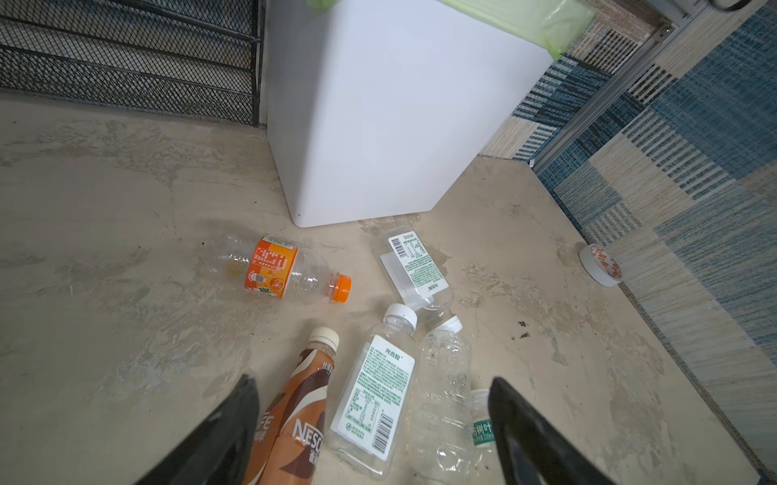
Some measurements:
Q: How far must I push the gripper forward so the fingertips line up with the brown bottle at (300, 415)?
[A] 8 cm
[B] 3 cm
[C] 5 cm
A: A
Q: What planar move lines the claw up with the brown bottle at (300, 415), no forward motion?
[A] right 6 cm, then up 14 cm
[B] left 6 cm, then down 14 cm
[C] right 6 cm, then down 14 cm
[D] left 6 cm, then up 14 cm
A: B
